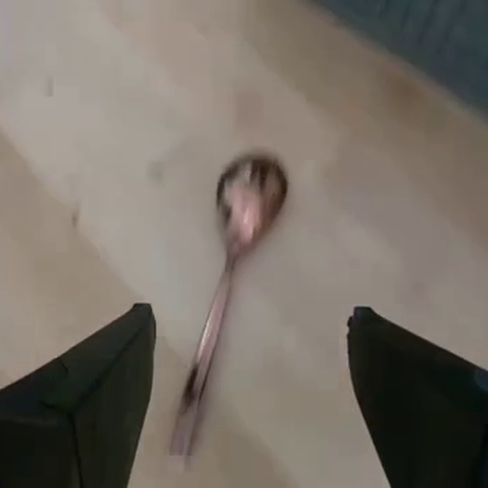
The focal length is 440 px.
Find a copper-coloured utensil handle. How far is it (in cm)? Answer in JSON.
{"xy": [191, 395], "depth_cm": 20.9}
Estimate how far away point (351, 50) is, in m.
0.250
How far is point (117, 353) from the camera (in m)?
0.075
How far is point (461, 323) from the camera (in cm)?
20.4
